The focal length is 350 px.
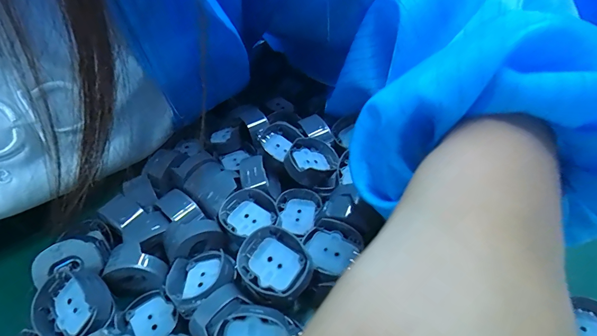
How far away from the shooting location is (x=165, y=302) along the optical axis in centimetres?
15.6

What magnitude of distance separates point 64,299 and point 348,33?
0.601ft

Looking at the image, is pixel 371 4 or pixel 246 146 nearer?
pixel 371 4

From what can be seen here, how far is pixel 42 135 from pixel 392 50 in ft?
0.565

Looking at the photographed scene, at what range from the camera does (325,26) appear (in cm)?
18.9

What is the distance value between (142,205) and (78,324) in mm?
56

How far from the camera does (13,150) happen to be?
0.162m

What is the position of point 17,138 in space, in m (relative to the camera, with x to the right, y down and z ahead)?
(-0.129, -0.013, 0.160)

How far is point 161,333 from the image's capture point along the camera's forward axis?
0.147 m

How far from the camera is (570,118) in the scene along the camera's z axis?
0.329 ft

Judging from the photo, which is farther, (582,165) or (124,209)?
(124,209)

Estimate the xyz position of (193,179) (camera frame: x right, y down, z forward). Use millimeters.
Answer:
(-55, 6, 184)

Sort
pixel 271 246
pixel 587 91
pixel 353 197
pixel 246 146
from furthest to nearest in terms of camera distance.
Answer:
pixel 246 146 > pixel 353 197 > pixel 271 246 > pixel 587 91

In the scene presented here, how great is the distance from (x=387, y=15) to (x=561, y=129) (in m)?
0.097

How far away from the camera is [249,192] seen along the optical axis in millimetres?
174

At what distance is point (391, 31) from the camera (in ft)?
0.554

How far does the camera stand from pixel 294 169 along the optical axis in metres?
0.184

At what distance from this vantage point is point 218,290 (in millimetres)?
138

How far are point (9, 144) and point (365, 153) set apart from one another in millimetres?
161

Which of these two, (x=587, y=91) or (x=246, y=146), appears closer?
(x=587, y=91)

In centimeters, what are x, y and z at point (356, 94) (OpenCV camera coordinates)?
(3.3, -4.2, 19.7)

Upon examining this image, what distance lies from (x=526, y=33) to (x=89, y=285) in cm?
17.9

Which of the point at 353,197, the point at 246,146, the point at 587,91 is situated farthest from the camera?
the point at 246,146
